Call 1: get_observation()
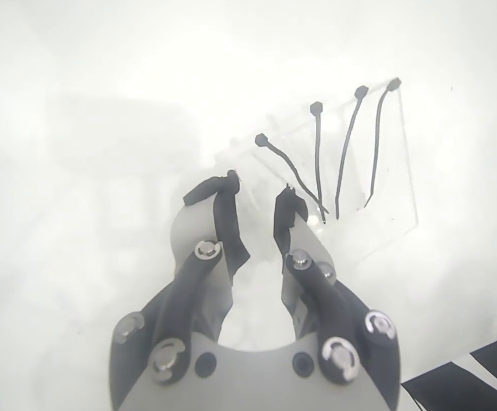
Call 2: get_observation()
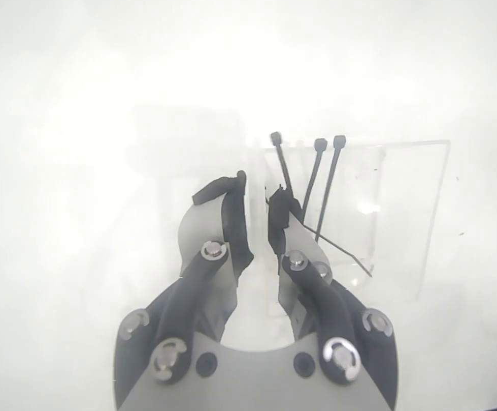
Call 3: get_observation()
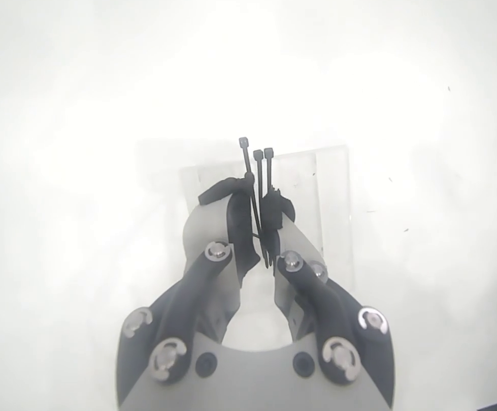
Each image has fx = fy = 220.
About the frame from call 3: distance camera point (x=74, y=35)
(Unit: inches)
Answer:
5.6 inches
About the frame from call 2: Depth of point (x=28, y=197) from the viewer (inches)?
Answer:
5.5 inches
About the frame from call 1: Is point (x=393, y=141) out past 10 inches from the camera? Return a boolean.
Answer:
false
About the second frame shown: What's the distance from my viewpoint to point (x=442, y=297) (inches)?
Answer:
7.4 inches
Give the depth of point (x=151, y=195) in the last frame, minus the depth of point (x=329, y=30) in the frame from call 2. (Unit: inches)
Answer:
1.5 inches
